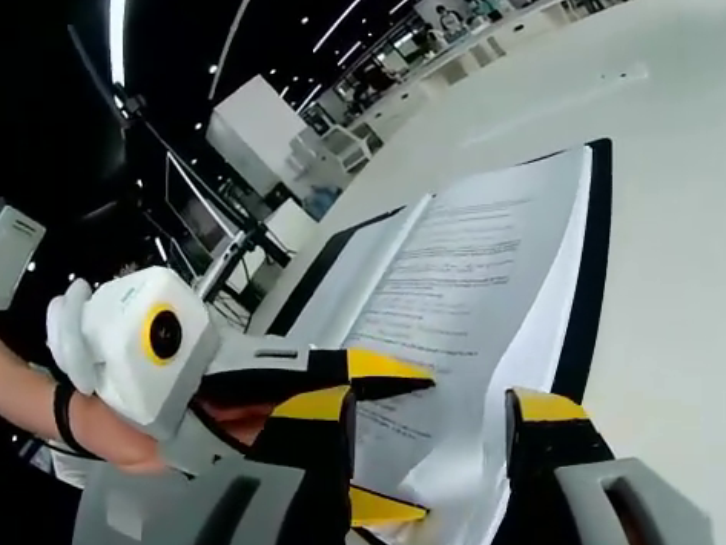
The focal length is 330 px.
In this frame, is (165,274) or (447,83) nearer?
(165,274)

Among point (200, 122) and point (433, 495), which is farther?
point (200, 122)

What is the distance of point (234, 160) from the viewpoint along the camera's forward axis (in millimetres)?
4544

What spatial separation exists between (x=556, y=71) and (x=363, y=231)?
16.03 inches

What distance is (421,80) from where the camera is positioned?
2317 millimetres

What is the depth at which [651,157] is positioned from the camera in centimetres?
14.4

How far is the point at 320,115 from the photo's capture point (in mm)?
5016

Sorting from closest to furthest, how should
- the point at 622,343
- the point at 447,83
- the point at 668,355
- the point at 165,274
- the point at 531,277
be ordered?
the point at 668,355, the point at 622,343, the point at 165,274, the point at 531,277, the point at 447,83

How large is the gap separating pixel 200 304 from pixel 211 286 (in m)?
0.514

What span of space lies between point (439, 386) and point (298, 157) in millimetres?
4272

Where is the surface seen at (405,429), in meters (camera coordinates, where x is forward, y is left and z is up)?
(0.160, -0.020, -0.085)

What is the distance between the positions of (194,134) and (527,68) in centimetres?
523.2

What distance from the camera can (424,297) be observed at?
23.2 cm

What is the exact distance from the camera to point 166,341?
0.424 ft

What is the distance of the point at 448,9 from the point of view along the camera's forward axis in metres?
4.106

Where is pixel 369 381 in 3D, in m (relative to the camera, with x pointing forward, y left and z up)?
(0.170, -0.002, -0.059)

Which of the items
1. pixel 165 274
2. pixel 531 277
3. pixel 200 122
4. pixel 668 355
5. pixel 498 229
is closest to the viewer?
pixel 668 355

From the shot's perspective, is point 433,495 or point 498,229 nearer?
point 433,495

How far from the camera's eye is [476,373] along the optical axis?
5.97 inches

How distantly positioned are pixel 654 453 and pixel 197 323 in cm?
21.1

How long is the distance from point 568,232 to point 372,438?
0.563ft

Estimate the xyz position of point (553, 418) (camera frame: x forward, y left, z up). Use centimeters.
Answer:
(7.9, -5.5, -4.6)

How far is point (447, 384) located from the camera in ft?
0.528
